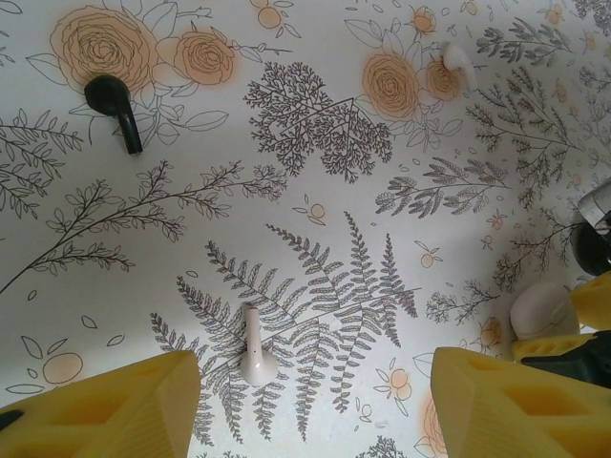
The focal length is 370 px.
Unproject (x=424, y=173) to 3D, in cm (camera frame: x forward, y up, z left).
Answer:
(22.0, 3.3, -6.8)

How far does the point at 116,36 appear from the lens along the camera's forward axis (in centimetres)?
15.9

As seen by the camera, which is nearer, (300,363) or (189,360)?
(189,360)

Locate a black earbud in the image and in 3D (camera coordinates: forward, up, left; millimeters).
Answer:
[116,107], at (148, 49, 77)

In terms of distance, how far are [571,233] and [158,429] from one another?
0.30 meters

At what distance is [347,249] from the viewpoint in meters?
0.19

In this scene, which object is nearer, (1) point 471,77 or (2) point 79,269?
(2) point 79,269

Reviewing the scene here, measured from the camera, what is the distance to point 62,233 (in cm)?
14.4

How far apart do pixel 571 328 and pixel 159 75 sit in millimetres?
272

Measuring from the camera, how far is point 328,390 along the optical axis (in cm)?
18.2

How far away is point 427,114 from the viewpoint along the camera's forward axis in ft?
0.74

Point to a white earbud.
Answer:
(256,351)

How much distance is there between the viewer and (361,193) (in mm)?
201

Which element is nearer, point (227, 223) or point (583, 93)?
point (227, 223)

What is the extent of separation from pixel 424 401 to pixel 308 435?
70 millimetres

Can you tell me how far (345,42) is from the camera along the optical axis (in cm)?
20.7

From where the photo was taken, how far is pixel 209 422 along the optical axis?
6.23 inches

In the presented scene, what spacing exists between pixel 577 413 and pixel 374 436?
144mm

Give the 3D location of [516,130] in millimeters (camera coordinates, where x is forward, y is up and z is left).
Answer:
(258, 69, -145)
